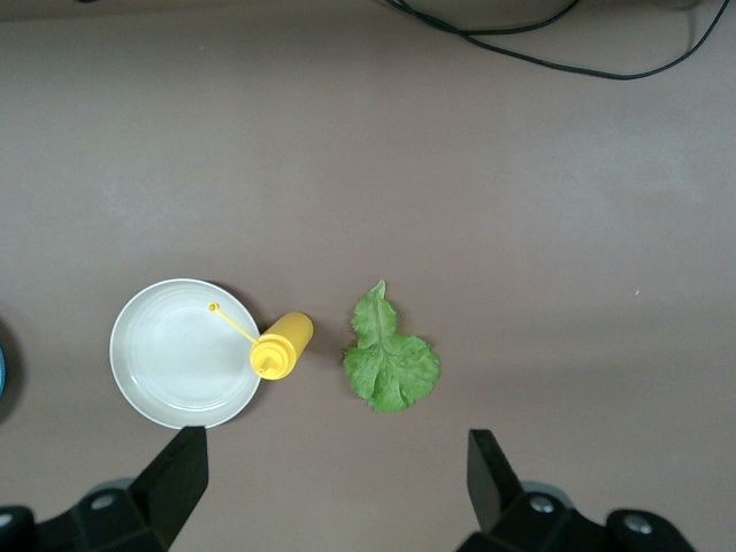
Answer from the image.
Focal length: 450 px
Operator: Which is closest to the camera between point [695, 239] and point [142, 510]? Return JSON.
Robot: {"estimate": "point [142, 510]"}
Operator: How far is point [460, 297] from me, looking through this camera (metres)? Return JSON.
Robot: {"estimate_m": 0.581}
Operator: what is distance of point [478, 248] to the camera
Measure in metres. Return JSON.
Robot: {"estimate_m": 0.575}
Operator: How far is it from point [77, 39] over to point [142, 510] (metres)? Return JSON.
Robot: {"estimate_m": 0.649}
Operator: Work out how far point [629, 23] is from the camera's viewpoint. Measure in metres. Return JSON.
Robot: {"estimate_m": 0.547}
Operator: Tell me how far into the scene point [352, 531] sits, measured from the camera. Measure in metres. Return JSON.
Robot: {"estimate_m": 0.612}
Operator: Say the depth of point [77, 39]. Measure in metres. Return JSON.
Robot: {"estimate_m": 0.554}
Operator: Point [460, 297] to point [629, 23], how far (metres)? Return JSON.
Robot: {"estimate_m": 0.399}
